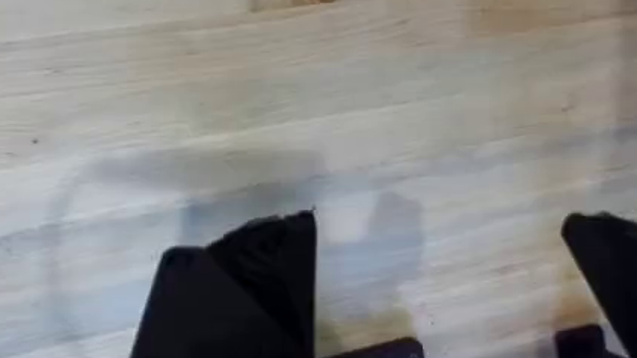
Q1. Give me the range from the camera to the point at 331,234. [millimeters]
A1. Roughly 456 millimeters.

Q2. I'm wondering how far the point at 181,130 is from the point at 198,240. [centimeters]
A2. Roughly 8.8 centimeters.

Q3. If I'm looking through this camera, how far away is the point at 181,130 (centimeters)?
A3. Roughly 43.2 centimeters.

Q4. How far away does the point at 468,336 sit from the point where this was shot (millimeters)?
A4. Roughly 481 millimeters.

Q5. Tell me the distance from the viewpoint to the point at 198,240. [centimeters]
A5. Roughly 43.4 centimeters.

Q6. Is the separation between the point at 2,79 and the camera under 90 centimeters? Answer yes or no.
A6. Yes.

